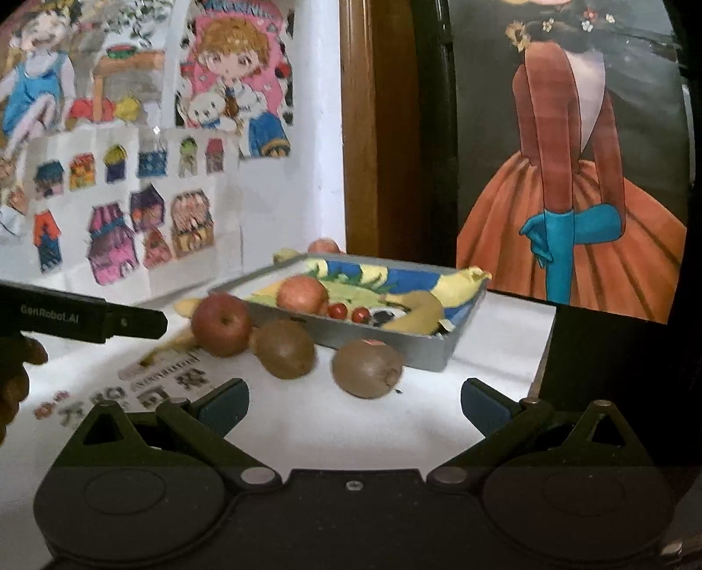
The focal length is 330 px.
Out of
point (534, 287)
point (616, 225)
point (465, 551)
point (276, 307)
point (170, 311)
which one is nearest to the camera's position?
point (465, 551)

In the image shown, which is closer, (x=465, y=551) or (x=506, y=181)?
(x=465, y=551)

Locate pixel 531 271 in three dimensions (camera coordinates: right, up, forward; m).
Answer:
(0.422, 0.076, 0.706)

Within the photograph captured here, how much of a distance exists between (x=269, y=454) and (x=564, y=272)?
73.1 centimetres

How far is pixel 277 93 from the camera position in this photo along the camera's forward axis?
1.757ft

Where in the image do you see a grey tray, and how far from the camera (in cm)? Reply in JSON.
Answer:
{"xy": [426, 352], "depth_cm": 29.8}

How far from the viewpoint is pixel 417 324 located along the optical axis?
350mm

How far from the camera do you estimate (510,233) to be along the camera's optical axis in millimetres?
706

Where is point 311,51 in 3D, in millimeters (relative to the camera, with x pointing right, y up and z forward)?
(-97, 557, 565)

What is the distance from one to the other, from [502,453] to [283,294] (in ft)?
1.124

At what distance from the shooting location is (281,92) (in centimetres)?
54.4

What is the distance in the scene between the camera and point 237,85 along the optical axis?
46.3 cm

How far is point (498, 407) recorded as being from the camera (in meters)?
0.096

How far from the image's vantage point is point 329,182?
686 millimetres

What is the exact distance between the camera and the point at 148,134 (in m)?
0.365

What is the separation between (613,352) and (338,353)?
2.477 ft

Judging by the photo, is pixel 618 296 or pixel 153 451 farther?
pixel 618 296

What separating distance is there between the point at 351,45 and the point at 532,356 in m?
0.667
